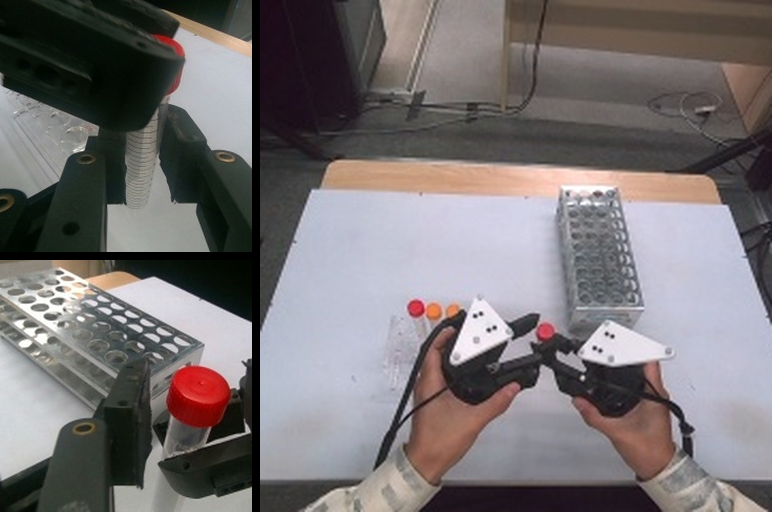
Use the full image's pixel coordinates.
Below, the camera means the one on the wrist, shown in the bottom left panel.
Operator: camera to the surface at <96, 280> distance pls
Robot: Roughly 61.7 cm from the viewpoint.
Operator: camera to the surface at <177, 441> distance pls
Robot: Roughly 10.6 cm from the viewpoint.
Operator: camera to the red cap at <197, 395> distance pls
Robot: Roughly 9.0 cm from the viewpoint.
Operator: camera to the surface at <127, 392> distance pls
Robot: Roughly 8.4 cm from the viewpoint.
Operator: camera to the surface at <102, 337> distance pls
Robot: Roughly 28.0 cm from the viewpoint.
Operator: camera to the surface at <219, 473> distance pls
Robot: Roughly 10.3 cm from the viewpoint.
